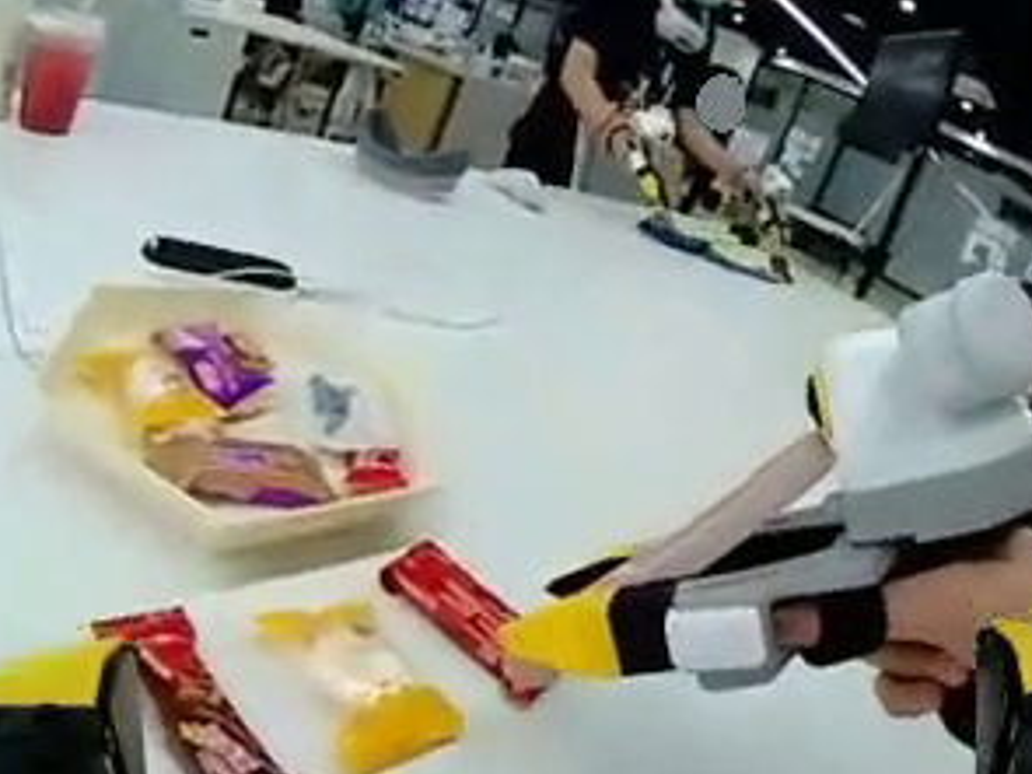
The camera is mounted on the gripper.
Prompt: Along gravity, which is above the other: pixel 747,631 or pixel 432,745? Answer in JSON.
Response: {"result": "pixel 747,631"}

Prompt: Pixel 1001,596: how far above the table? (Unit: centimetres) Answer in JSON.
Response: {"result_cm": 14}

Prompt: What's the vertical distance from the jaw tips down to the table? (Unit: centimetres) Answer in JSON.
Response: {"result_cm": 14}

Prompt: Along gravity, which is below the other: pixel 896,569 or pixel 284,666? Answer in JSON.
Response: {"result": "pixel 284,666"}

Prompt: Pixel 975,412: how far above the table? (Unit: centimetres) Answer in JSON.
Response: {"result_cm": 19}

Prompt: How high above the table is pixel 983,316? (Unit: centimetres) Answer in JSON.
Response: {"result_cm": 21}

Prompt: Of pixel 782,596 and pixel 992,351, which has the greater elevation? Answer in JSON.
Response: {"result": "pixel 992,351"}

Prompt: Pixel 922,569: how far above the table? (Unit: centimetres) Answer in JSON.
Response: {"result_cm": 14}

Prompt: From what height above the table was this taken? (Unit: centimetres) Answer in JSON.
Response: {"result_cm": 22}

